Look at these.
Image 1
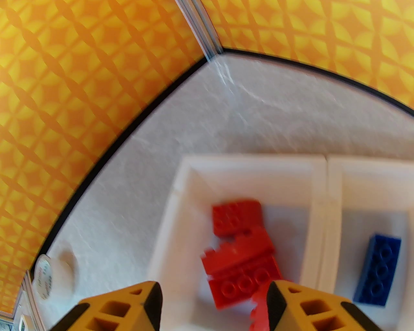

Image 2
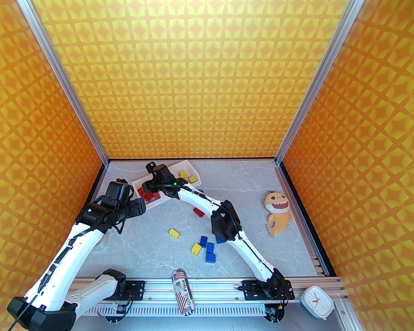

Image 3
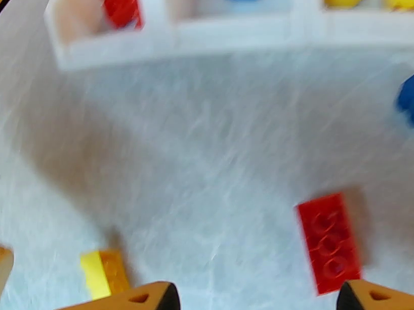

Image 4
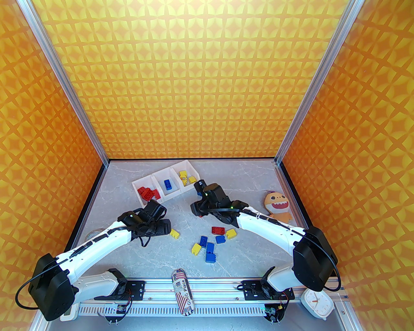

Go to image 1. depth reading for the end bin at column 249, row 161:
0.170 metres
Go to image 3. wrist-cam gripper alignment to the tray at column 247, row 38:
0.004 metres to the left, 0.020 metres up
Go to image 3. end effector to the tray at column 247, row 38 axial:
0.202 metres
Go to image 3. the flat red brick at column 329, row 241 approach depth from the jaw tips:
0.092 metres
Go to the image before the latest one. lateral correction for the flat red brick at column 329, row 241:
right
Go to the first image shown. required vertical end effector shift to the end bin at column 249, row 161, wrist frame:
0.017 metres up
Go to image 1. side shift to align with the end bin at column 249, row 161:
0.030 metres to the right
